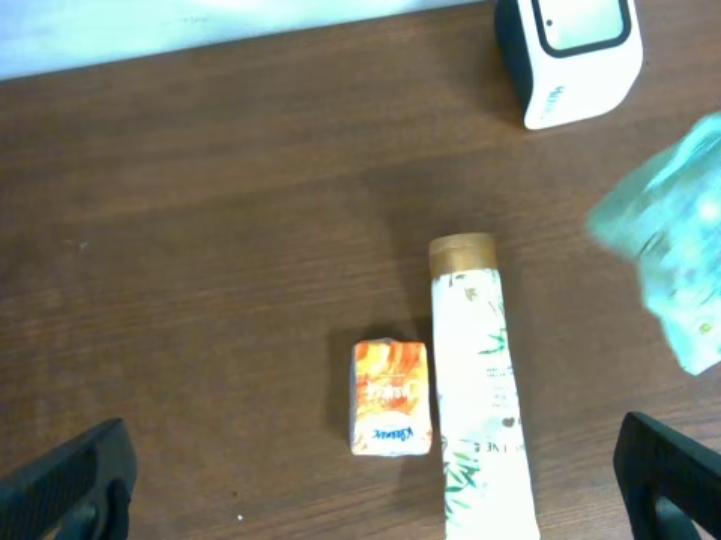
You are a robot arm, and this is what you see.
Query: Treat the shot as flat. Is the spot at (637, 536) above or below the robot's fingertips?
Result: The spot at (637, 536) appears below the robot's fingertips in the shot.
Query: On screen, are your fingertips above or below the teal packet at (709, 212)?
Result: In the camera image, the fingertips are below the teal packet at (709, 212).
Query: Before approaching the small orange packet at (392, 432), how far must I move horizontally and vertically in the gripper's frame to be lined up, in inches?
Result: It's 0.4 in right and 6.8 in down.
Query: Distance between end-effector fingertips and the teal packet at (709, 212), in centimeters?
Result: approx 17.5 cm
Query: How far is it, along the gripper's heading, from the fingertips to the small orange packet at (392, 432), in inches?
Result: It's 7.1 in.
